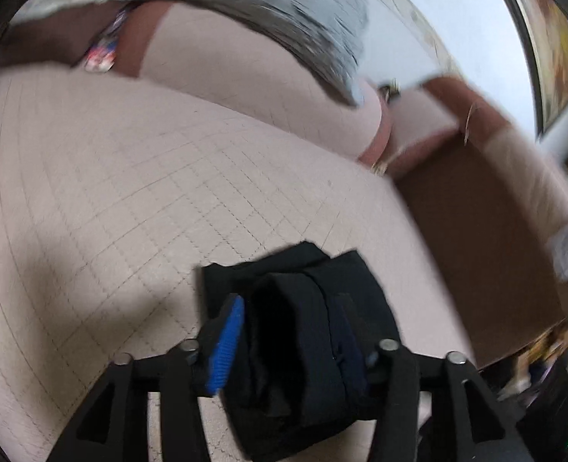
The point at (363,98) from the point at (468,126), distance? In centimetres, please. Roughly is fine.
49cm
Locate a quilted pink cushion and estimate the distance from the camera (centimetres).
(117,194), 21cm
